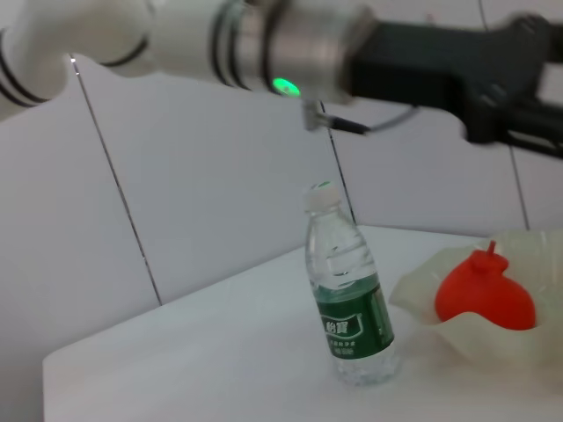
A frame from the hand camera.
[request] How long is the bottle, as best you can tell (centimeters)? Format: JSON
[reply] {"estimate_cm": 17.9}
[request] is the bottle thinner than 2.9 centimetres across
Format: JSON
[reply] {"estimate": false}
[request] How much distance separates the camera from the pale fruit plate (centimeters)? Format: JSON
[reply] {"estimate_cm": 42.9}
